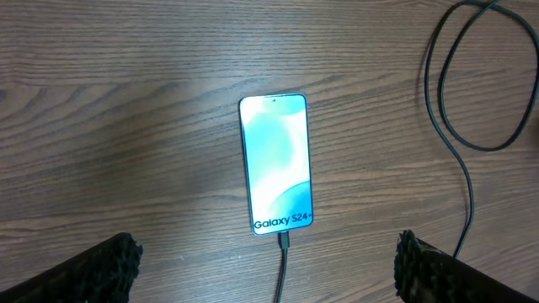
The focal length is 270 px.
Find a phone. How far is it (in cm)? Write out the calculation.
Pixel: (272, 114)
Edges: (272, 95), (282, 231)
Span in the image = √((282 - 272)² + (231 - 95)²) = 136 px
Real span ≈ 15.8 cm
Depth = focal length · real span / span in the image = 270 · 15.8 / 136 = 31.4 cm
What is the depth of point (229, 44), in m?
0.287
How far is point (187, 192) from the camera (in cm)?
29.8
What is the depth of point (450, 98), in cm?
36.9
